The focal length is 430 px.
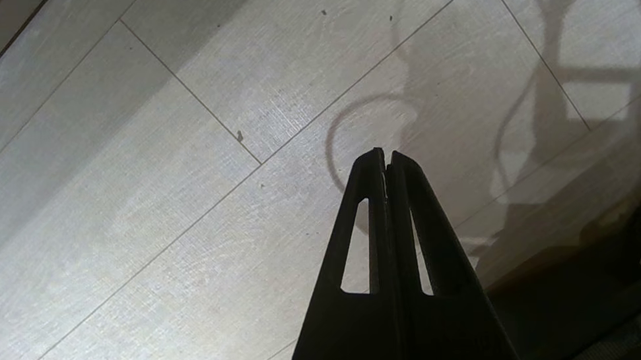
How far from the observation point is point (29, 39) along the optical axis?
0.44 metres

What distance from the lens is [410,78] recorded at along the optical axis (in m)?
0.42

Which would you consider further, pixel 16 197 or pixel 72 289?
pixel 72 289

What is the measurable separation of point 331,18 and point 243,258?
0.29 metres

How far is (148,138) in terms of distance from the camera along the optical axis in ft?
1.53

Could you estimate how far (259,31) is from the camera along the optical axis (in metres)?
0.42

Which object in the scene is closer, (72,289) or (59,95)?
(59,95)

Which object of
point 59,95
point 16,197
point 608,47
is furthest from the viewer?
point 16,197

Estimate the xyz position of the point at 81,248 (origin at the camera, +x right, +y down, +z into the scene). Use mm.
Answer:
(-282, 82, 524)

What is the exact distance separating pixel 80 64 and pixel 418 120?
13.61 inches

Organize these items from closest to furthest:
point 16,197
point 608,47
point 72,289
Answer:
point 608,47 < point 16,197 < point 72,289

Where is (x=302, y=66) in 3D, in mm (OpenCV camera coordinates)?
(-17, -112, 427)

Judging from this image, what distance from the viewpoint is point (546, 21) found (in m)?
0.39

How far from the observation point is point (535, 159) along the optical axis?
0.44m

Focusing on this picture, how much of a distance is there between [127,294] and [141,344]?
79 mm

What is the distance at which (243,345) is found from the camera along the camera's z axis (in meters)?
0.56

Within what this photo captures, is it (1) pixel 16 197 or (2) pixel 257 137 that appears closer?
(2) pixel 257 137

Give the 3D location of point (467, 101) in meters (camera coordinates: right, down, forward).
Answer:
(0.150, -0.080, 0.427)

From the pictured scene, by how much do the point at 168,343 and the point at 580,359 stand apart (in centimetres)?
48.0

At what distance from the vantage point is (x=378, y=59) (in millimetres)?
419

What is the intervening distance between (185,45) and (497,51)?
0.30 metres

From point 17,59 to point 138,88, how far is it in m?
0.12

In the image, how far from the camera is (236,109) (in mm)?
448
